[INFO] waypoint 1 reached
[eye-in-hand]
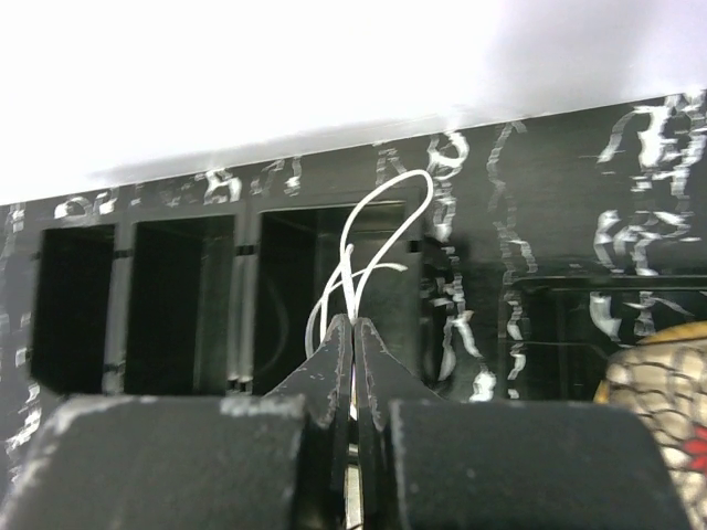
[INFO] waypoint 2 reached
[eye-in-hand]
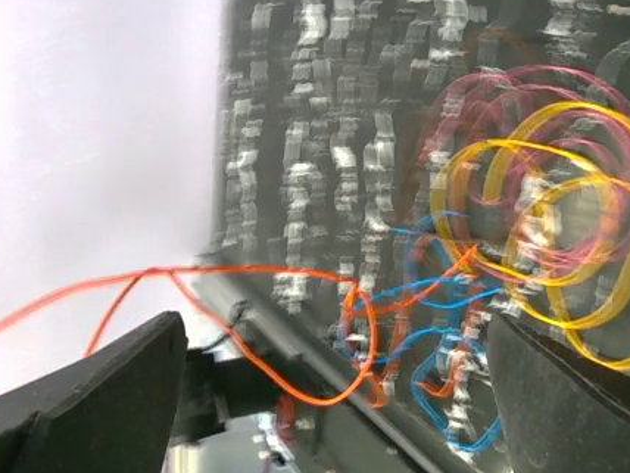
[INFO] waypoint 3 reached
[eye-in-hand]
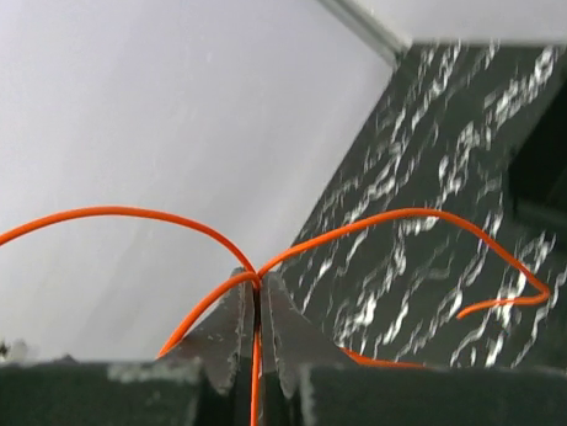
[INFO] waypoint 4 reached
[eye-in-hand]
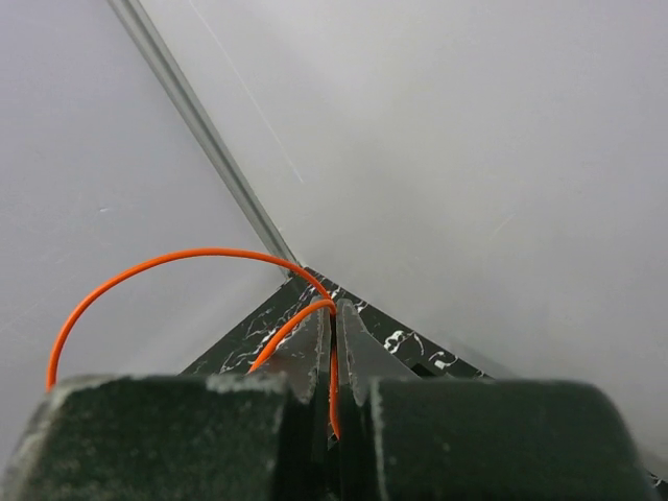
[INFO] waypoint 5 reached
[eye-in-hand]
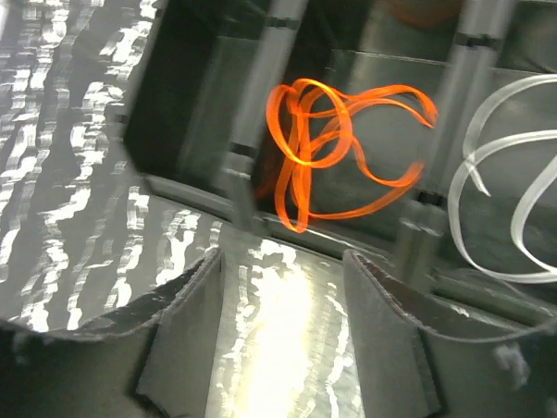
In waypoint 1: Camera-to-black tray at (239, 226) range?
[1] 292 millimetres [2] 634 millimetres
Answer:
1
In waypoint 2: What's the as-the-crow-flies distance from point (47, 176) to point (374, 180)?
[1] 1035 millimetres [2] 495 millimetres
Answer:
2
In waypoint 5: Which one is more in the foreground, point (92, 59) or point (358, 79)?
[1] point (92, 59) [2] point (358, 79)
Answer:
2
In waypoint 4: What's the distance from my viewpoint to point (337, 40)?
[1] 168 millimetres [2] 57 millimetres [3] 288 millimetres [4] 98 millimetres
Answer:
3
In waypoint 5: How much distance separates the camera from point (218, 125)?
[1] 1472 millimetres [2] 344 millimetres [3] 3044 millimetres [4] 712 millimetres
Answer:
2
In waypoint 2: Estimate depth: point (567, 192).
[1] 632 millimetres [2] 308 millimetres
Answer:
2
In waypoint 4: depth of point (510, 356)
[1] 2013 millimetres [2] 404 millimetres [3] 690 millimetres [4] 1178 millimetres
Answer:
2
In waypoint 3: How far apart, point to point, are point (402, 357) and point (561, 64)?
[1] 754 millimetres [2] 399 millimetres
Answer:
2
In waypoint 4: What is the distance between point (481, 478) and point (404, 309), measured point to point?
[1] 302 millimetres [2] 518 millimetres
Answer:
2
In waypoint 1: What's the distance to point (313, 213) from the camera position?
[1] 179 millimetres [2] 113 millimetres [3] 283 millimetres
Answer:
3
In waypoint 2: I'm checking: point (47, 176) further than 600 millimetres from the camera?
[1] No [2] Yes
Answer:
2
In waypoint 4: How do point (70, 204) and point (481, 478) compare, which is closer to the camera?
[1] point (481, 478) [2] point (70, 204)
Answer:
1
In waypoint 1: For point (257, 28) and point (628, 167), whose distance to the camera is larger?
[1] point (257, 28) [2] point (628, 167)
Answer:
2
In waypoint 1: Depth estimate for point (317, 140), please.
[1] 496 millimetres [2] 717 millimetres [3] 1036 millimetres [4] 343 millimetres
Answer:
4
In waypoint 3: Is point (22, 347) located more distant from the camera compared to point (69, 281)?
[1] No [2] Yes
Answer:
1
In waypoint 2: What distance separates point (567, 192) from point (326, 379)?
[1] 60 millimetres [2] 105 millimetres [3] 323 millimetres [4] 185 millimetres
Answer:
3
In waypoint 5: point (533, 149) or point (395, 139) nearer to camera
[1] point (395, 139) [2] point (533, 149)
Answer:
2
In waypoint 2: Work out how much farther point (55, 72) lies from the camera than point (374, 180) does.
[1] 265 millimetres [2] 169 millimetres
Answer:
1
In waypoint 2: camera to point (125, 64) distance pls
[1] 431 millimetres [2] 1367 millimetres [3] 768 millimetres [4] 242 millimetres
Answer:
3
